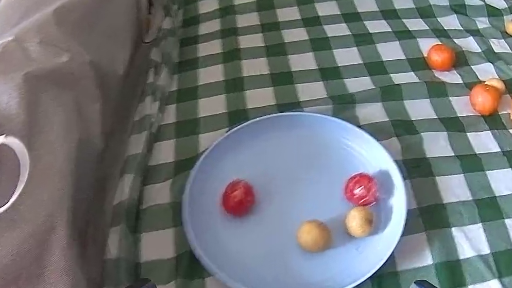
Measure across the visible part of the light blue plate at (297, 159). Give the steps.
Real size ≈ 19.6 cm
Edge pixels: (182, 208), (406, 208)
Size in the image = 406 − 182 = 224 px
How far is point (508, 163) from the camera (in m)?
0.365
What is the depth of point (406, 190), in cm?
32.9
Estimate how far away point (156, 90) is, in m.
0.422
